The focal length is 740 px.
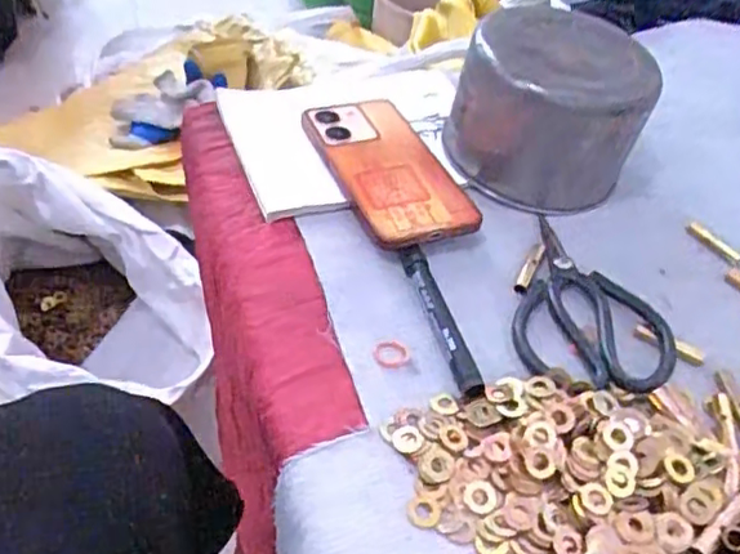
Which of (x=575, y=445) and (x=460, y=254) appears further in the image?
(x=460, y=254)

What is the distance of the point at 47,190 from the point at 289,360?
0.411m

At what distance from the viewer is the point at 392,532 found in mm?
359

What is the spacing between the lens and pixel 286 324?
1.435 ft

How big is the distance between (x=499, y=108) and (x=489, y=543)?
0.280 m

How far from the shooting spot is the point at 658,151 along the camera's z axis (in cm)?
58.7

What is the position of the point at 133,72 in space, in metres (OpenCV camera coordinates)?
(-0.342, -0.296, 1.073)

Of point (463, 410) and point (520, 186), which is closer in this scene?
point (463, 410)

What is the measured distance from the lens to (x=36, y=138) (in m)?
1.020

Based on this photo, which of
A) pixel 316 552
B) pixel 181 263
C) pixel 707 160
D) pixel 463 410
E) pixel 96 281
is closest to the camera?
pixel 316 552

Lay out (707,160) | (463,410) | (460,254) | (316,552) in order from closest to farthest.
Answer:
(316,552) < (463,410) < (460,254) < (707,160)

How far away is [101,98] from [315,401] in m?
0.783

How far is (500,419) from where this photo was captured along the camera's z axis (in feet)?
1.316

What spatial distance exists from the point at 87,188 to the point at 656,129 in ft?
1.662

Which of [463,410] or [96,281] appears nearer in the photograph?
[463,410]

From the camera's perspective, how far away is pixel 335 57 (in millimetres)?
1052

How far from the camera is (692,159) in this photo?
1.920 feet

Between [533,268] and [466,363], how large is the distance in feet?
0.328

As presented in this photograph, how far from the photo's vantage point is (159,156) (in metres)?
0.901

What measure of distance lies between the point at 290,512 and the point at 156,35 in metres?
1.008

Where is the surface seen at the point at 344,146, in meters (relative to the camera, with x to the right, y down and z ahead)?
(-0.018, -0.093, 0.526)

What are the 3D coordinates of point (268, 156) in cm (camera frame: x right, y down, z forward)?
(-8.5, -10.1, 62.1)

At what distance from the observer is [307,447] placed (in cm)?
38.5
